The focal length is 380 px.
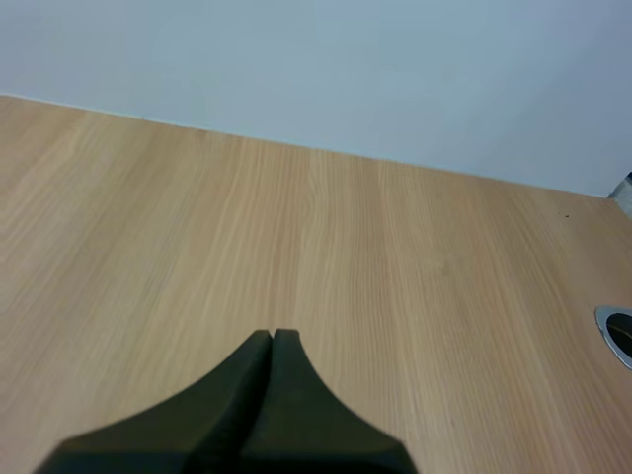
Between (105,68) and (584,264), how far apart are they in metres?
0.564

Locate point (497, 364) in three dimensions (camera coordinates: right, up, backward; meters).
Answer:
(0.146, -0.101, -0.311)

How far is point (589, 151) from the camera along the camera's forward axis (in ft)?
1.533

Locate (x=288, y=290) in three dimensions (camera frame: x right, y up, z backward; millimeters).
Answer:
(-25, -42, -324)

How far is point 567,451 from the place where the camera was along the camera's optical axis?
272 millimetres

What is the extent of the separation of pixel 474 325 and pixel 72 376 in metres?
0.310

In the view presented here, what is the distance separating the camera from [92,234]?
1.075 ft

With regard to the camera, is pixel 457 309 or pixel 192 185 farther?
pixel 192 185

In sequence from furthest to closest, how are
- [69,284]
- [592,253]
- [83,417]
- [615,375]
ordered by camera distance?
[592,253], [615,375], [69,284], [83,417]

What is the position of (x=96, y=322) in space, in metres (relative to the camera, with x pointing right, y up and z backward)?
(-0.161, -0.059, -0.276)

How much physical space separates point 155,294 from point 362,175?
0.267 metres

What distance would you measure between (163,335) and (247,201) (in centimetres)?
16.0

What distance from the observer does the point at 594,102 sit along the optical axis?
421 millimetres

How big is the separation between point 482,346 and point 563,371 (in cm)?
7.0

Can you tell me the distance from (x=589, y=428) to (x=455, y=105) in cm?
33.1

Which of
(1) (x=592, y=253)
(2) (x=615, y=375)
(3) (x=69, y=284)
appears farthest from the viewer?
(1) (x=592, y=253)

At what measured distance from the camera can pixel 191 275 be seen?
31.8cm

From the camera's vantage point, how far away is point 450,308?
0.341 meters

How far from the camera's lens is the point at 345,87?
1.371 ft

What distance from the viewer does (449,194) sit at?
459 millimetres

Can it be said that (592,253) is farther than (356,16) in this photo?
Yes

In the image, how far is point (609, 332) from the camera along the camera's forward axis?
1.158ft

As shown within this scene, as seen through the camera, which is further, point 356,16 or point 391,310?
point 356,16
